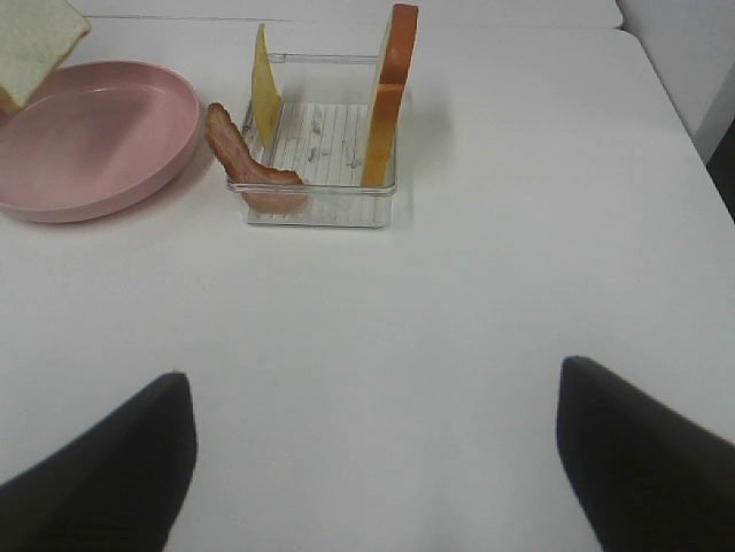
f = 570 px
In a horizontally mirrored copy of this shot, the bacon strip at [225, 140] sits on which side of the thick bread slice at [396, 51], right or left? right
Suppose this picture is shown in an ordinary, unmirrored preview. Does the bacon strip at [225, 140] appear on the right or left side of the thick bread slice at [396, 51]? left
